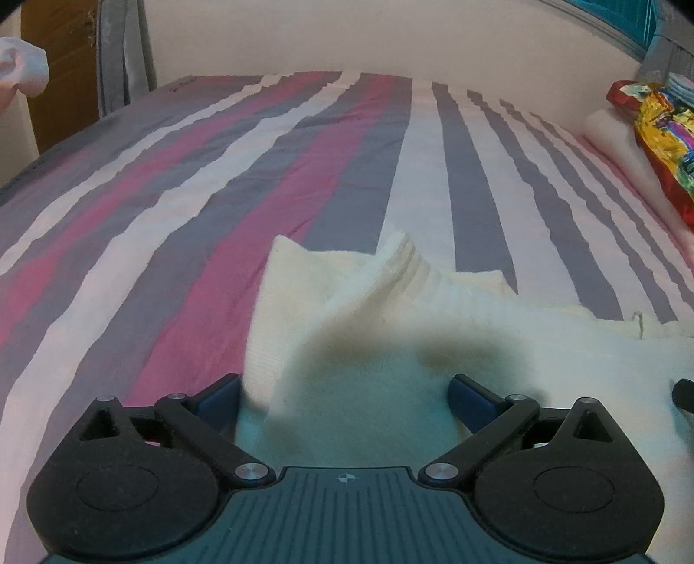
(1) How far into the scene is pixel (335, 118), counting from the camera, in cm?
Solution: 43.8 cm
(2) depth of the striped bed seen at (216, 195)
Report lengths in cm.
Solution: 25.8 cm
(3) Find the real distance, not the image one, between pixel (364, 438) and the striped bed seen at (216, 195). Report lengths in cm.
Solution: 23.6 cm
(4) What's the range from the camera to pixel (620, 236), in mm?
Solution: 283 mm
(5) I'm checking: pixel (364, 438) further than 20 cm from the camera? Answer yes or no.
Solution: no
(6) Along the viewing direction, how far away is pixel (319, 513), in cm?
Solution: 4.9 cm
